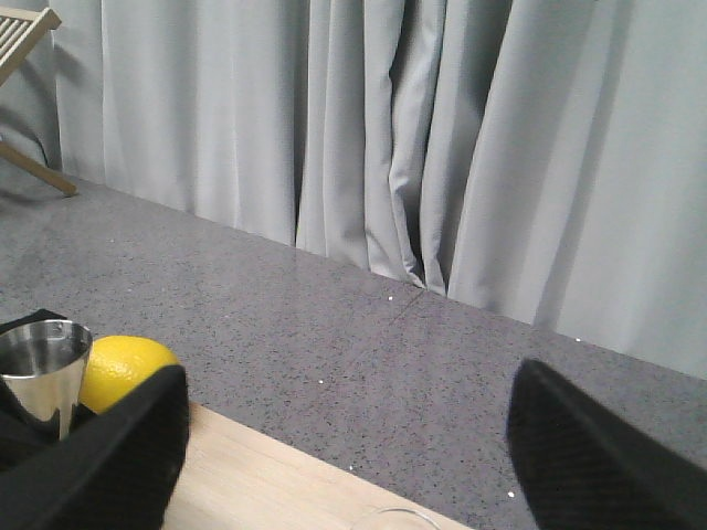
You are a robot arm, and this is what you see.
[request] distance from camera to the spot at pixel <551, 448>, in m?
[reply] around 0.096 metres
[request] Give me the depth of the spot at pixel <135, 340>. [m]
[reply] around 0.399 metres
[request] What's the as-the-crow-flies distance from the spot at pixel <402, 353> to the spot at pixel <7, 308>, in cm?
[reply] around 41.4 centimetres
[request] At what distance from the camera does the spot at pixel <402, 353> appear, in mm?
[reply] around 555 millimetres
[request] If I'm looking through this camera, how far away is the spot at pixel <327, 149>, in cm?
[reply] around 66.6 centimetres
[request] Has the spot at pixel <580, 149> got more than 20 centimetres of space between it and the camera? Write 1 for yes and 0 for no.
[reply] 1
